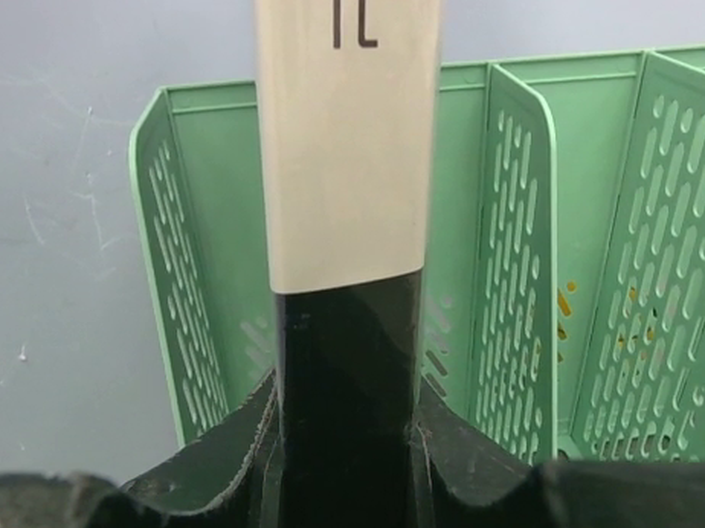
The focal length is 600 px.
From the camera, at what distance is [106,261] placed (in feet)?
1.122

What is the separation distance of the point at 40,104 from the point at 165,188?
95 millimetres

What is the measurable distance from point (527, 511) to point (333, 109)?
4.8 centimetres

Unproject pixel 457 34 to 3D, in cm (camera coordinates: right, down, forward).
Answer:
(7.5, -16.4, 44.0)

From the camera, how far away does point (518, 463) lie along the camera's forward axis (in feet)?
0.279

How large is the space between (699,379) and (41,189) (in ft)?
1.119

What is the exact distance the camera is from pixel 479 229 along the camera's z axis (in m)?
0.333

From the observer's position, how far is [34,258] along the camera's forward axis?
30.3 centimetres

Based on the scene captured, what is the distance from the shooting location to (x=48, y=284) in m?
0.312

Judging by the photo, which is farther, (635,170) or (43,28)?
(635,170)

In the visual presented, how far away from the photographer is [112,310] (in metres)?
0.351

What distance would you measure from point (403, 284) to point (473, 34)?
0.396 m

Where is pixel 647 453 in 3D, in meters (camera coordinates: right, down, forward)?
(0.173, 0.111, 0.339)

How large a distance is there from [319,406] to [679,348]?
27.7 centimetres

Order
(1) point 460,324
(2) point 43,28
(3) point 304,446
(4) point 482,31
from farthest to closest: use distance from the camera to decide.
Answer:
(4) point 482,31 > (1) point 460,324 > (2) point 43,28 > (3) point 304,446

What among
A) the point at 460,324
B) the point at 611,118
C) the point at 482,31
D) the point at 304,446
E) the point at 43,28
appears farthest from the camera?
the point at 482,31

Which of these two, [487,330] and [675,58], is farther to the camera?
[487,330]

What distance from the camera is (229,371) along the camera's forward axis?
0.331 m

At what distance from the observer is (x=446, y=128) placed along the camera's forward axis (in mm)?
313

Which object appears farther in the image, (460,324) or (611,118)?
(460,324)

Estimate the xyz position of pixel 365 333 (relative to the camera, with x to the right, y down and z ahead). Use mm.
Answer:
(2, 10, 86)

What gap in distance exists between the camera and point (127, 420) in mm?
371
